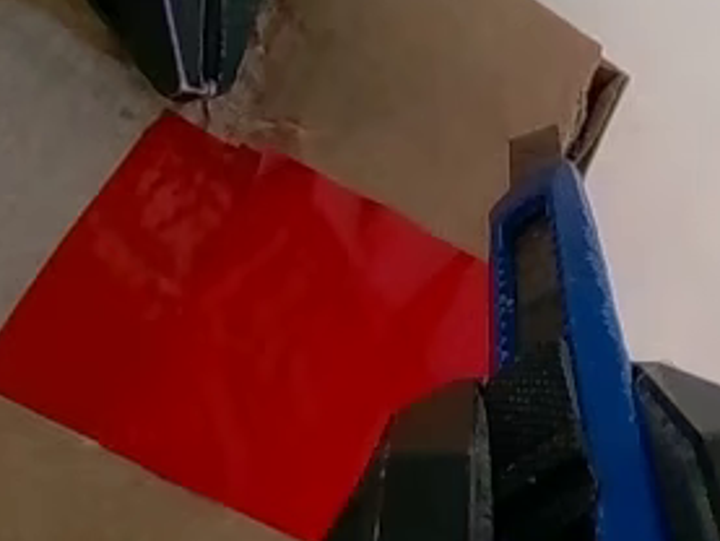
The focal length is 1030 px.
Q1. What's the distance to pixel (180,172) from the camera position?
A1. 0.135 m.

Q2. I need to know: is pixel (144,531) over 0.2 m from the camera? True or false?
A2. False.

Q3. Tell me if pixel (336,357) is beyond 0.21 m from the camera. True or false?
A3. False.

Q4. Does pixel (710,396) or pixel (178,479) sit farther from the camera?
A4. Pixel (178,479).

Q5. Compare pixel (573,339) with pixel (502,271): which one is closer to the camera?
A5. Pixel (573,339).

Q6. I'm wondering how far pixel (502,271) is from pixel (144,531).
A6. 0.049 m.

